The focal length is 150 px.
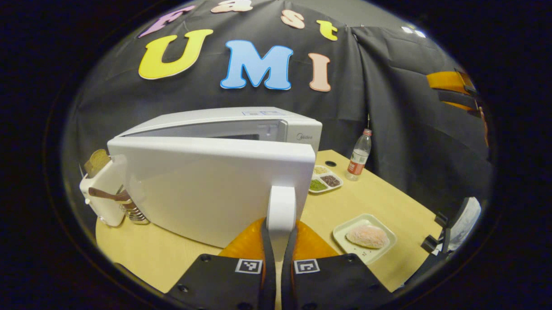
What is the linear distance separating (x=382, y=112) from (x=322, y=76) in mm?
460

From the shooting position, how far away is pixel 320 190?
45.5 centimetres

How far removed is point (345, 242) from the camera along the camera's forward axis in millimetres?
261

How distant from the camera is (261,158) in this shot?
0.126 metres

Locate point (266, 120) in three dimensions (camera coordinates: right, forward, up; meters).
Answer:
(-0.016, 0.250, 0.069)

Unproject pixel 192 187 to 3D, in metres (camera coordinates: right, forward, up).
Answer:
(-0.099, 0.145, -0.043)

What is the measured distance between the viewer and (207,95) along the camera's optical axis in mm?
532

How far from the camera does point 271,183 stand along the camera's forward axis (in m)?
0.136

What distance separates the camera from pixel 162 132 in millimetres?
181

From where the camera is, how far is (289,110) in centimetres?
74.1

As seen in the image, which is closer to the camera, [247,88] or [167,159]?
[167,159]

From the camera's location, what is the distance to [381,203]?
0.377 metres

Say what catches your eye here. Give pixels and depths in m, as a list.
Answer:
- pale wooden table (387,201): 0.381 m
- boxy white microwave oven (242,129): 0.238 m
- red label (355,168): 0.493 m
- pale square plate (346,228): 0.304 m

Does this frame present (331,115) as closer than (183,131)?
No

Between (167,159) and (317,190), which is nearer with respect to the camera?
(167,159)

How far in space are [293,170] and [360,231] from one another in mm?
313

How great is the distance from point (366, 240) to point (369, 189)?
0.932ft

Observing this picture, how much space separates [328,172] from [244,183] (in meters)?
0.483
